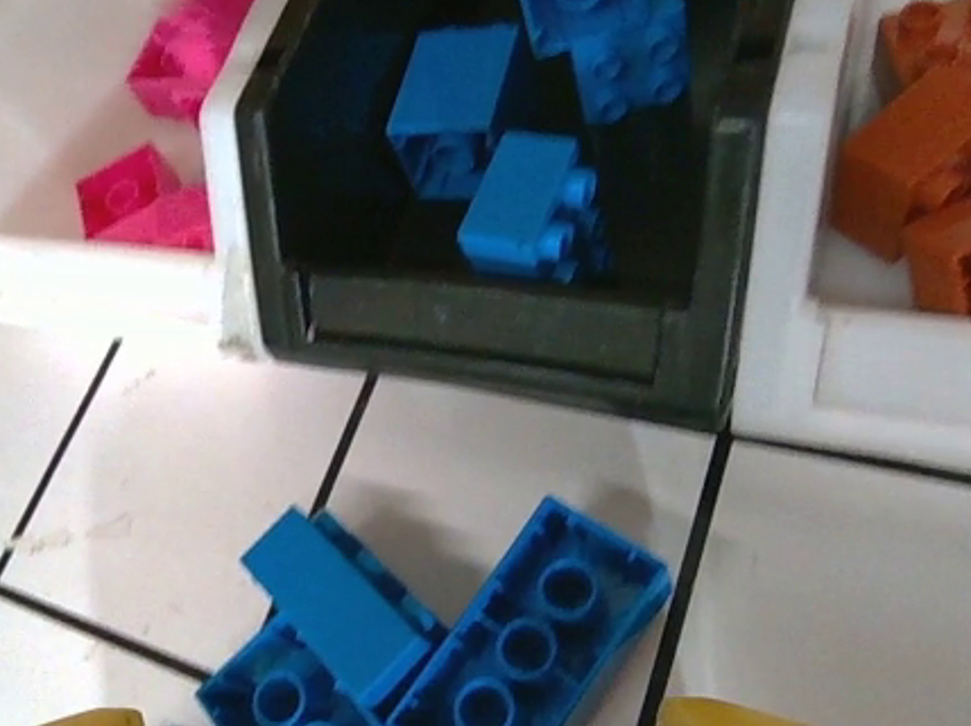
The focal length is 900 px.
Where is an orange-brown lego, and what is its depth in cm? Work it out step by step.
Pixel: (938, 141)
Edges: (880, 112), (956, 199)
Apparent span = sqrt((956 - 880)^2 + (199 - 112)^2) = 116 px
Real span ≈ 2.6 cm
Distance from the camera = focal length * real span / apparent span = 900 * 2.6 / 116 = 20.2 cm
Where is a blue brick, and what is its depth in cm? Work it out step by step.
Pixel: (542, 641)
Edges: (466, 613), (596, 698)
Apparent span = sqrt((596 - 466)^2 + (698 - 613)^2) = 155 px
Real span ≈ 3.3 cm
Distance from the camera = focal length * real span / apparent span = 900 * 3.3 / 155 = 19.2 cm
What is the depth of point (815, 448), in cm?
21.2
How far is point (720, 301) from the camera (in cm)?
18.1
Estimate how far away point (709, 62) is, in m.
0.263
